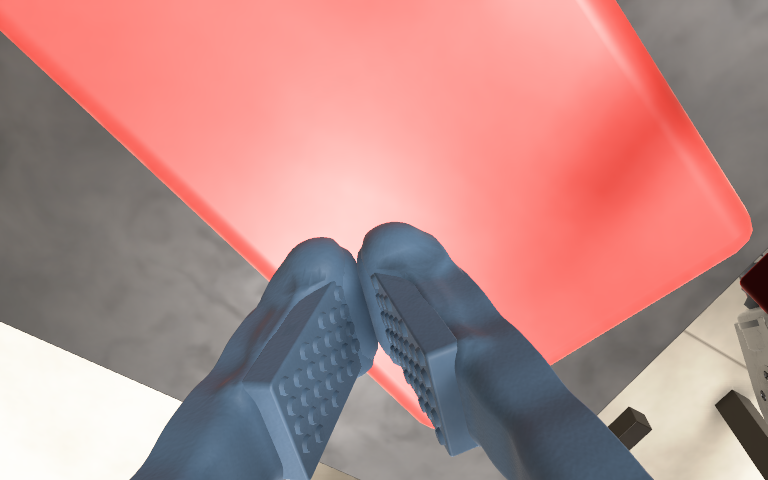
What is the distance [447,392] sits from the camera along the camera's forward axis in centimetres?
9.7

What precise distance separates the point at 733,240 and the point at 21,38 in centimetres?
25.4

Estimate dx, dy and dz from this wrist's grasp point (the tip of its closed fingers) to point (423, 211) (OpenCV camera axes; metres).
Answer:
(0.017, -0.020, 0.094)

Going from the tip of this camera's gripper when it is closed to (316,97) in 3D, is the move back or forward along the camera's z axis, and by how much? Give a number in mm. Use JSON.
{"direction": "forward", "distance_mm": 74}

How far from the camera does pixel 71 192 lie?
333mm

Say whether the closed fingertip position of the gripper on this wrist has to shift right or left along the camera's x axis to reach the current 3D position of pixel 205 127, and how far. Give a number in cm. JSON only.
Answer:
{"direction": "left", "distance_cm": 5.7}

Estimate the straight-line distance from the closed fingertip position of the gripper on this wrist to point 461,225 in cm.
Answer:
10.2

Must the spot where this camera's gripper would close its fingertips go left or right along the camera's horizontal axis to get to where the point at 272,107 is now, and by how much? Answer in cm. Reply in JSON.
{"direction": "left", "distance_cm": 3.4}

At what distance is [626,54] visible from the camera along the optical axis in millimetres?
205

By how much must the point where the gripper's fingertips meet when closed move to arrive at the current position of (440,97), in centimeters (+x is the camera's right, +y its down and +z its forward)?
(2.2, -5.7, 7.5)

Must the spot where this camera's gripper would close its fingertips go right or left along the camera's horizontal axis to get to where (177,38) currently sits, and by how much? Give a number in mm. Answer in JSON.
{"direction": "left", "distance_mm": 62}

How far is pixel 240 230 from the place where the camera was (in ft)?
0.762

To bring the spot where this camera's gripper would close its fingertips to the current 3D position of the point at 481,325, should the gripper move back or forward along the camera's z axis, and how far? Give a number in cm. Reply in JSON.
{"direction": "back", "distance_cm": 3.5}

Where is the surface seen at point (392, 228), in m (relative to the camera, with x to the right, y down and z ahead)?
(0.002, -0.002, 0.120)

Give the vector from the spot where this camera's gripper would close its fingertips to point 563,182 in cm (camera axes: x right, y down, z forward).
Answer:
(6.6, -3.0, 8.9)

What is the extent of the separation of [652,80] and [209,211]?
0.520 ft

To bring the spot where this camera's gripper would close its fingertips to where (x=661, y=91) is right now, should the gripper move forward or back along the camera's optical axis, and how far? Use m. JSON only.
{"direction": "forward", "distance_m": 0.077}

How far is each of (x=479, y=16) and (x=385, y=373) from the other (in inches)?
5.65

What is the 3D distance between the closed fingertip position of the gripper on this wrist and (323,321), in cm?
2.5

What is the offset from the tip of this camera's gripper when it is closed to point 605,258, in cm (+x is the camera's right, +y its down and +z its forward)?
(8.6, -0.3, 10.3)
